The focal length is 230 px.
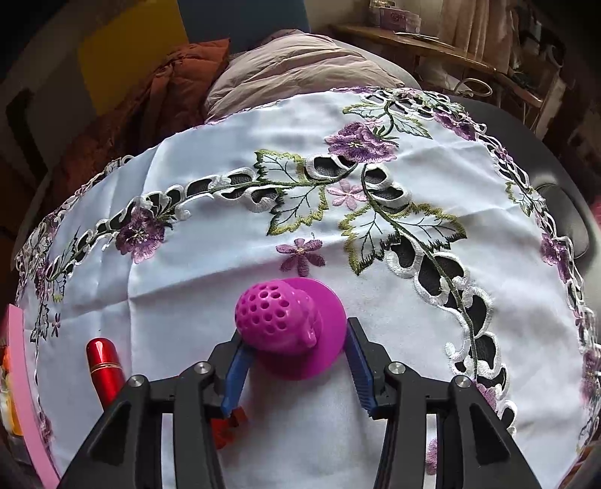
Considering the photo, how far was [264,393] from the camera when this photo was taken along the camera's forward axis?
0.360 feet

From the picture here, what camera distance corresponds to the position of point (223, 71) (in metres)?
0.364

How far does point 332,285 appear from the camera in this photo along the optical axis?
133 mm

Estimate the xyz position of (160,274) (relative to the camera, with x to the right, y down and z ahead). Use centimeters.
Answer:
(-10.0, 0.8, 14.6)

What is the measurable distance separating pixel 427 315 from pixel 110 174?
0.384 m

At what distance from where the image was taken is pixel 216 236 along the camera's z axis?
0.155 metres

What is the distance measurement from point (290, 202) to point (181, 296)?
0.326 ft

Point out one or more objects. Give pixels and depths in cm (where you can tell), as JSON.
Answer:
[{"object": "red block", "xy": [229, 423], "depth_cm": 9.5}, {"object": "red cylinder", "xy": [103, 365]}, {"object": "disc", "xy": [332, 319], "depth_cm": 11.1}]

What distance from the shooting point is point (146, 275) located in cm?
14.7

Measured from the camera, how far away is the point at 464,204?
0.478 feet

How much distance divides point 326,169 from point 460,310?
14.1 cm

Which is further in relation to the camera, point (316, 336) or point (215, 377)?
point (316, 336)

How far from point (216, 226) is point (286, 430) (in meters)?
0.140

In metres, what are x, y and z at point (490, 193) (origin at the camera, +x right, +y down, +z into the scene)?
(0.175, -0.064, 0.149)

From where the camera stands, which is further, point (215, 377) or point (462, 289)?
point (462, 289)

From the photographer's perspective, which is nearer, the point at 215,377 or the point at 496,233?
the point at 215,377

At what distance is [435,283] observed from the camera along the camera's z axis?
0.125 metres

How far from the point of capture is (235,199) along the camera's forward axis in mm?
167
